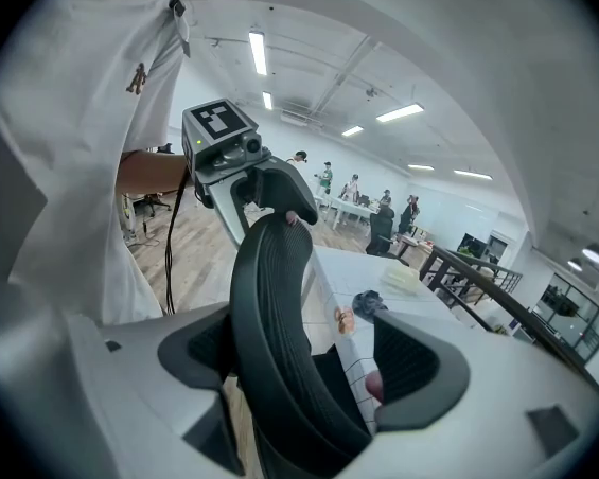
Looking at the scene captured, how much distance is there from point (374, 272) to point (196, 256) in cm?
181.8

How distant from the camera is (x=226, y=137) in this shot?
0.167 metres

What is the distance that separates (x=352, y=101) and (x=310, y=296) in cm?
478.9

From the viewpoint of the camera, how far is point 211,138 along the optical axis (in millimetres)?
159

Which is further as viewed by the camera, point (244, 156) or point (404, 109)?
point (404, 109)

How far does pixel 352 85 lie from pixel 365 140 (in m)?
2.588

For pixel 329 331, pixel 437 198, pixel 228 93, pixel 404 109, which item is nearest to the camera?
pixel 329 331

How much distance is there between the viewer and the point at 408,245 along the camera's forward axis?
6.806 ft

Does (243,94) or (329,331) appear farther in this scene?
(243,94)

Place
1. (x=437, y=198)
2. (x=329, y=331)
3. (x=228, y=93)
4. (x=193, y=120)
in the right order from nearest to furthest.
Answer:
1. (x=193, y=120)
2. (x=329, y=331)
3. (x=228, y=93)
4. (x=437, y=198)

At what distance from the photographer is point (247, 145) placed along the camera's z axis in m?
0.186

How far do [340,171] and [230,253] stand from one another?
4.807 metres

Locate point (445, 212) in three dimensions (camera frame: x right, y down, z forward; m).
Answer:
(4.849, -0.838, 4.101)

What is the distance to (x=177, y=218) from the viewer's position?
7.401 ft

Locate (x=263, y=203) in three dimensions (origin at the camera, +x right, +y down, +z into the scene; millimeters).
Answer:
(-60, -59, 259)

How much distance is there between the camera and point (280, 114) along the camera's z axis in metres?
4.585

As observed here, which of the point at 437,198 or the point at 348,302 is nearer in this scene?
the point at 348,302

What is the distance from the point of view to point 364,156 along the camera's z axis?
16.692 feet

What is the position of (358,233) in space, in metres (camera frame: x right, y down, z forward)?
(1.672, -0.155, 4.331)

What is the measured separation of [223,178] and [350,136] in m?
6.187

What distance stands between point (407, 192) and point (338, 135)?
3.595 m

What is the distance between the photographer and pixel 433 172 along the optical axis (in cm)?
461.1

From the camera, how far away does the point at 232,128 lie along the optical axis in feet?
0.568
